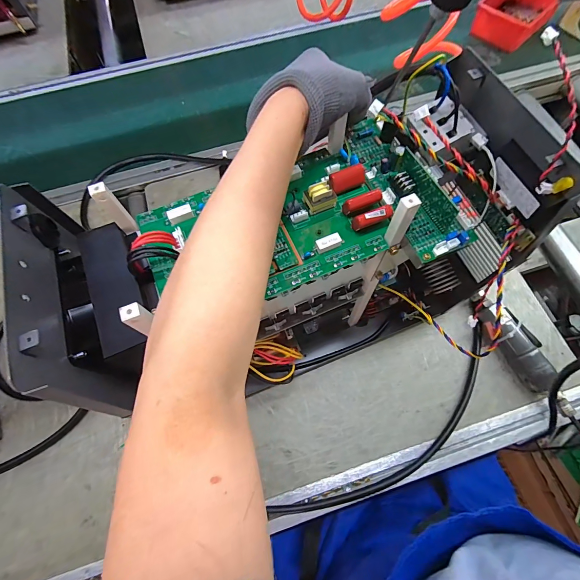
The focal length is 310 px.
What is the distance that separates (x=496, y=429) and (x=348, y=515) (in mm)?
258

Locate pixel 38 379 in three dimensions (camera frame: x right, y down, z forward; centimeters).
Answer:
(-16.6, 6.0, 20.1)

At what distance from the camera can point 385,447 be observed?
1.408ft

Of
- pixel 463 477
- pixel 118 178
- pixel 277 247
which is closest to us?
pixel 277 247

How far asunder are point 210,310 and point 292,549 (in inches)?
18.27

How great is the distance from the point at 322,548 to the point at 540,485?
0.72 m

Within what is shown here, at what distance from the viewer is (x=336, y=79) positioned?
0.25 metres

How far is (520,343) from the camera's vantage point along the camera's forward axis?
0.44m

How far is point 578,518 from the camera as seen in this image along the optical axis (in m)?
0.68

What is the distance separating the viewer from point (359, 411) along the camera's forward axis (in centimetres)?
45.1

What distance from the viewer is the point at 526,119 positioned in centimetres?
26.3

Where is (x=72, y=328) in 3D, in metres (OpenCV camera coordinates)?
(-0.183, 0.033, 0.257)

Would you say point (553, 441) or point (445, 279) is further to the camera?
point (553, 441)

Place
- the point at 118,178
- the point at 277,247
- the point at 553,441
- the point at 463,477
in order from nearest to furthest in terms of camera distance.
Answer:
the point at 277,247, the point at 463,477, the point at 118,178, the point at 553,441

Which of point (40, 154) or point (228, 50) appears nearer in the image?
point (40, 154)

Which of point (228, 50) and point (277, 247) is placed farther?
point (228, 50)

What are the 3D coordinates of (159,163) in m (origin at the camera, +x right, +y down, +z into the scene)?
(-0.272, -0.260, 0.649)

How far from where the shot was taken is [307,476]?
0.42 metres

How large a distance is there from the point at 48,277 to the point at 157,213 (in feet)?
0.35

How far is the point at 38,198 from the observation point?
10.83 inches

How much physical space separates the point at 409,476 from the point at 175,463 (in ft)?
1.30

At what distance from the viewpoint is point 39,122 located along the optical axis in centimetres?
68.6

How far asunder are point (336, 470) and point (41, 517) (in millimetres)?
419
